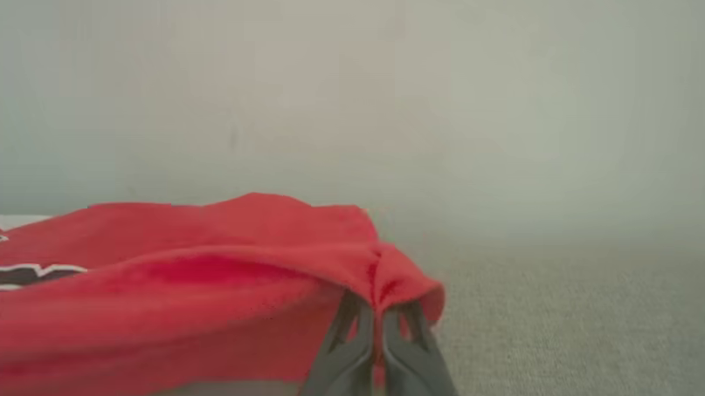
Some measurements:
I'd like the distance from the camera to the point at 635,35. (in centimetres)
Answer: 30.4 centimetres.
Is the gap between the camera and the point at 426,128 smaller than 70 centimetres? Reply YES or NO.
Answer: YES.
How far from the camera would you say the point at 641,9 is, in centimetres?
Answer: 29.6 centimetres.
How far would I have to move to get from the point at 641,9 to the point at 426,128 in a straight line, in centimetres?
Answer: 17.0 centimetres.
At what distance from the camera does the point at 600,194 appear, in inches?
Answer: 14.4 inches.
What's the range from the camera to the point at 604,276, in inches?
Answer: 8.4 inches.
